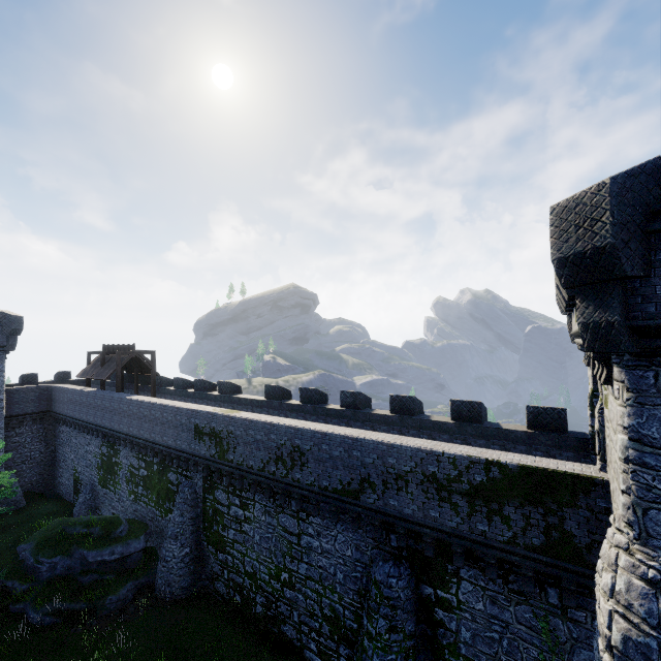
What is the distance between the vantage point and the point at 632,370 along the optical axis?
21.3 ft

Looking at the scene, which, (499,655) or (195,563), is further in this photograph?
(195,563)

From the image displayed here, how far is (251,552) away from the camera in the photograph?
16.9 m

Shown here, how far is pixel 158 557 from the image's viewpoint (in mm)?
20688

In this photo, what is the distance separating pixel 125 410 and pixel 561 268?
27.0m

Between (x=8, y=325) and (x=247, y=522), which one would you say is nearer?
(x=247, y=522)

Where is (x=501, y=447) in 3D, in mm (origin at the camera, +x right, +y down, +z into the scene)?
(7039, 4827, 13609)

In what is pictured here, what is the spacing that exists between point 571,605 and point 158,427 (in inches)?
850

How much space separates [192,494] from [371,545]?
11.8 meters

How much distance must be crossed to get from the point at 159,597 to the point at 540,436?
21315 mm

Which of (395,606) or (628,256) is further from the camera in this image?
(395,606)

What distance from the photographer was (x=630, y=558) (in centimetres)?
647

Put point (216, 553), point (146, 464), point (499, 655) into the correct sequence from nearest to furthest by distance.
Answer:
point (499, 655), point (216, 553), point (146, 464)

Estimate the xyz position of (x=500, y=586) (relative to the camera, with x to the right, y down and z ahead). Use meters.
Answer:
(5.37, 8.07, 10.44)

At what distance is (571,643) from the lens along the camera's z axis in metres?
9.38

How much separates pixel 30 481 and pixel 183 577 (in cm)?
2536

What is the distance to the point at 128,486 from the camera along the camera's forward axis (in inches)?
965

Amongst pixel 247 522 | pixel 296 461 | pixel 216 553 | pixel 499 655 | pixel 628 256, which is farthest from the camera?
pixel 216 553

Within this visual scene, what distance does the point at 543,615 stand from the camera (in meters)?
9.67

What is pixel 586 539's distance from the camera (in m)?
8.85

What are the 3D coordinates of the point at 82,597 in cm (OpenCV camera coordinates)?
(-1316, 1415, 1752)

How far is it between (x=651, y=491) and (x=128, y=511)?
2967 centimetres

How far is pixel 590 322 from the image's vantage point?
6660 mm
